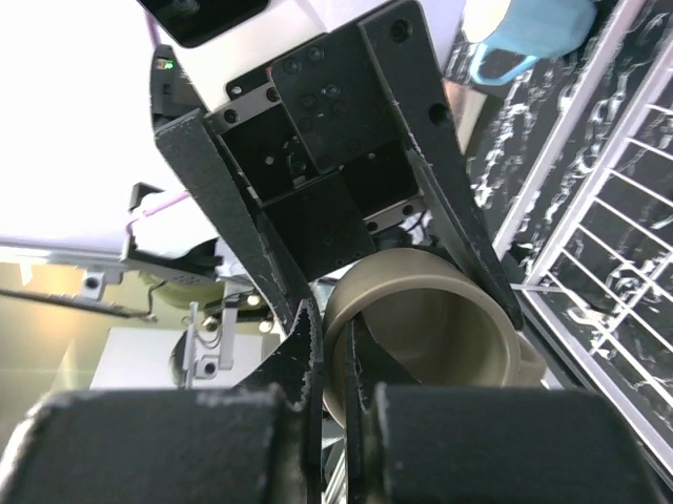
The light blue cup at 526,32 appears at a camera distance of four hundred six millimetres.
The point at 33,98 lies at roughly six hundred forty-five millimetres from the camera.
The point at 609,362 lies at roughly three hundred sixty-nine millimetres from the camera.
